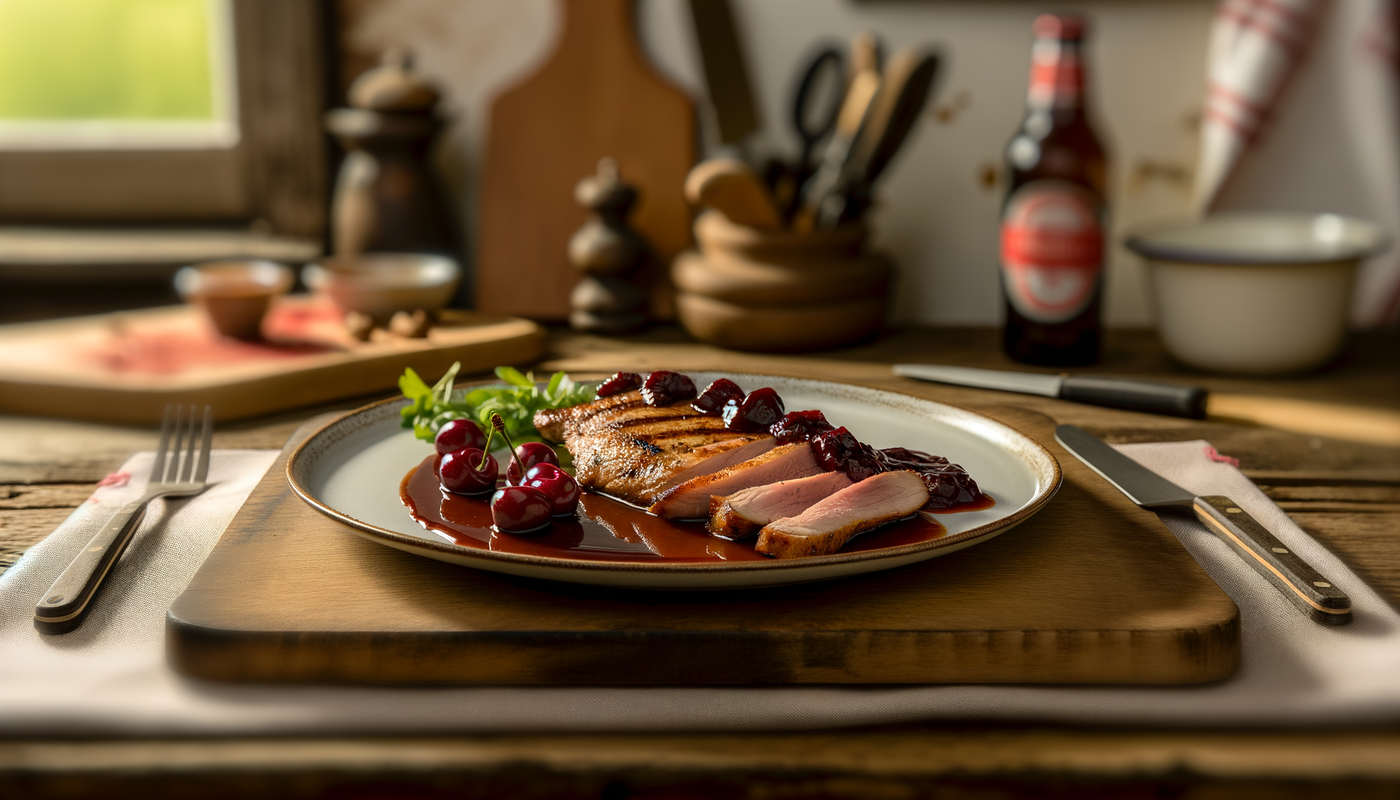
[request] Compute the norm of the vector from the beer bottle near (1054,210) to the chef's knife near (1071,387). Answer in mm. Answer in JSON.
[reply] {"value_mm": 131}
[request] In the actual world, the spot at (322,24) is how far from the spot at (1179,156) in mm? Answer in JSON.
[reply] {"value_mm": 660}
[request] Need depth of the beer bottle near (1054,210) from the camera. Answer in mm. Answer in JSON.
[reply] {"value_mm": 1002}
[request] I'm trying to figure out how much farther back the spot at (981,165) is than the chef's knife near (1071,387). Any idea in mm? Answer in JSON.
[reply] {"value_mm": 257}
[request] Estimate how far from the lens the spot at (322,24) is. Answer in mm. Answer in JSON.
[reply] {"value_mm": 1197}
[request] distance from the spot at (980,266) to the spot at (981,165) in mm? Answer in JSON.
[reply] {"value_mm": 78}
